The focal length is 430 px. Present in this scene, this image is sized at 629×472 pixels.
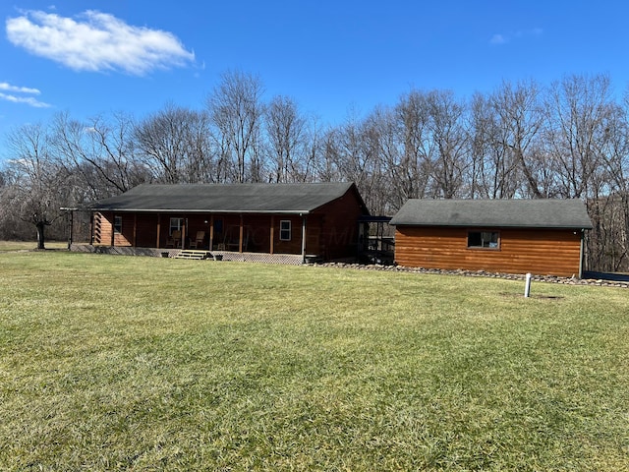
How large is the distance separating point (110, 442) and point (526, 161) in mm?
32868

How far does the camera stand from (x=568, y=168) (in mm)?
28797

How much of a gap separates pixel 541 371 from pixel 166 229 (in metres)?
22.3

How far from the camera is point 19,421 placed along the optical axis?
3.22 metres

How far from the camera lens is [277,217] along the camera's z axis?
21.4 m

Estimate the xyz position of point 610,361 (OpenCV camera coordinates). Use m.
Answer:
(3.55, 1.50, 5.09)

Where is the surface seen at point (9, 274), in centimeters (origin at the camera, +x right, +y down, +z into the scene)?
(-882, 112, 1230)

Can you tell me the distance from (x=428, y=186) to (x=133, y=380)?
31.9 meters

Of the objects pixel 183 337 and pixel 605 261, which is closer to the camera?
pixel 183 337

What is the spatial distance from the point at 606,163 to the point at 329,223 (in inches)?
778

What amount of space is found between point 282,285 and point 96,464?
8.61 metres

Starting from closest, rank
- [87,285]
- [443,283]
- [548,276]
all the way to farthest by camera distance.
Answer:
1. [87,285]
2. [443,283]
3. [548,276]

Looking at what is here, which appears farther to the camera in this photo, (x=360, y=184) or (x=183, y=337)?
(x=360, y=184)

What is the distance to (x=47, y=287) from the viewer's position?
9930 mm

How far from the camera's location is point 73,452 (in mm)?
2822

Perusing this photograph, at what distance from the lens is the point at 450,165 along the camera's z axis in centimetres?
3309

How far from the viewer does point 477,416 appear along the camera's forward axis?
3.49 metres

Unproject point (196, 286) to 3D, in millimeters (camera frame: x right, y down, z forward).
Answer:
(-2970, 1269, 10672)

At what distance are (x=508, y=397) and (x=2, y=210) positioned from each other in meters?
29.1

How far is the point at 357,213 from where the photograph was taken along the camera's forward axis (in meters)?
24.3

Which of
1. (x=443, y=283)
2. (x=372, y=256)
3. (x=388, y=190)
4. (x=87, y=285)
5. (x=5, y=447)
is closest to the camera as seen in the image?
(x=5, y=447)

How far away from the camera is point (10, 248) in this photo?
1031 inches
